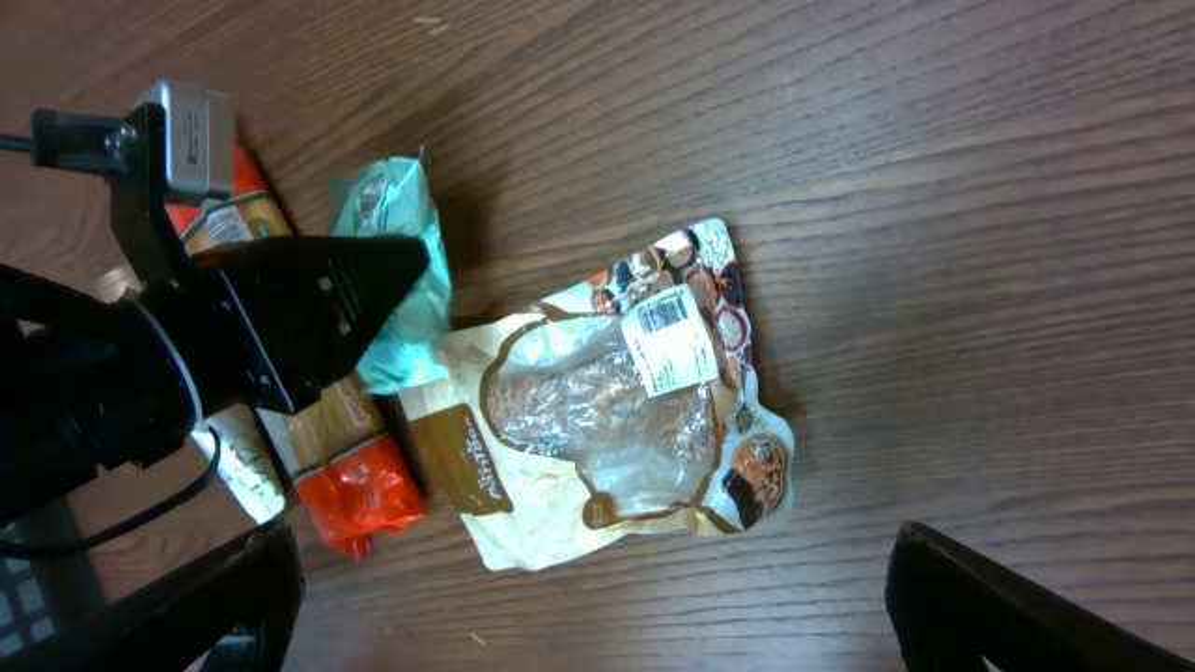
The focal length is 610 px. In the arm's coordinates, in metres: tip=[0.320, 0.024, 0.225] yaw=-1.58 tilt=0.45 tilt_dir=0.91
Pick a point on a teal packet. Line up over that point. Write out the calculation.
Teal packet: pixel (387, 208)
Going straight down, the gripper lands at: (749, 342)
Gap right in the picture ≈ -0.190 m
Gap up in the picture ≈ 0.062 m
Picture right, in the arm's axes = (cos(yaw), sin(yaw)) = (cos(-1.58), sin(-1.58)) = (-0.009, -1.000)
Picture up, in the arm's axes = (-sin(yaw), cos(yaw)) = (1.000, -0.009)
Move = gap right × picture right + gap up × picture up = -0.190 × (-0.009, -1.000) + 0.062 × (1.000, -0.009) = (0.064, 0.189) m
New position = tip + move = (0.320, 0.024) + (0.064, 0.189) = (0.384, 0.213) m
Distance to move = √(0.064² + 0.189²) = 0.200 m
Lined up to begin with (within 0.02 m)? 0.200 ≥ 0.02, so no
